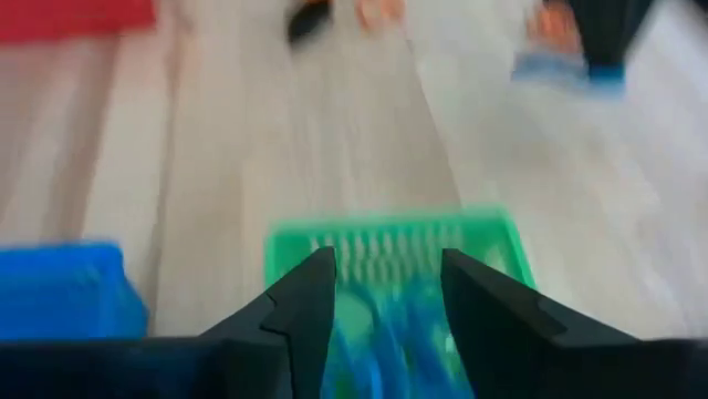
the blue basket near (70, 299) offset above or below gripper aim (wrist camera)	down by 5.4 cm
the blue basket near (70, 299) depth (from camera)	17.9 cm
the red basket near (35, 20) position wrt fingertips	left by 25.6 cm, then up by 8.8 cm, then forward by 20.7 cm
tool tip to the green basket near (387, 245) along axis	6.1 cm
the blue basket near (70, 299) lateral offset from jaws	left by 15.5 cm
